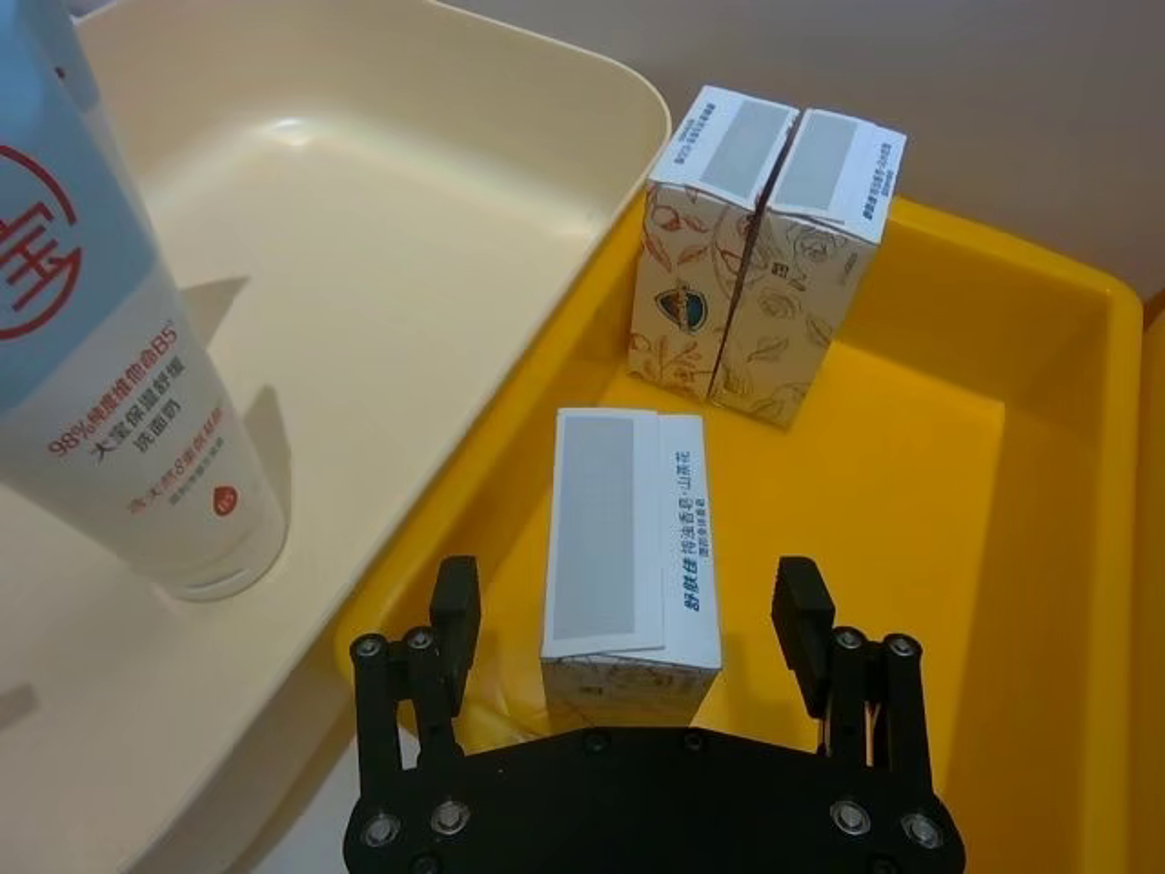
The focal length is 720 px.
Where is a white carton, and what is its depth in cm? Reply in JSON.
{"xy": [628, 627], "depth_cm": 13.7}
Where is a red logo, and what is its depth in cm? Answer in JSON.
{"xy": [39, 272], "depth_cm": 14.5}
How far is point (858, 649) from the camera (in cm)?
14.5
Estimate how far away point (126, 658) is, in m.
0.229
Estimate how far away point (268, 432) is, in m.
0.280
